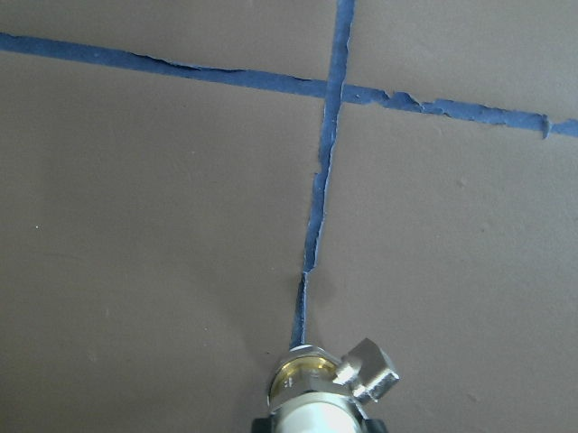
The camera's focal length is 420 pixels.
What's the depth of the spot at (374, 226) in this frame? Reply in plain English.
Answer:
The spot at (374, 226) sits about 24.4 cm away.
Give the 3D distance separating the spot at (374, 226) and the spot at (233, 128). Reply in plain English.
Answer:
~9.9 cm
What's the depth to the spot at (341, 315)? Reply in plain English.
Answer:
Depth: 24.4 cm.
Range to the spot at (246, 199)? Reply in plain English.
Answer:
Somewhere near 24.1 cm.
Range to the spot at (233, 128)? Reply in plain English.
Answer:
I'd say 23.9 cm.
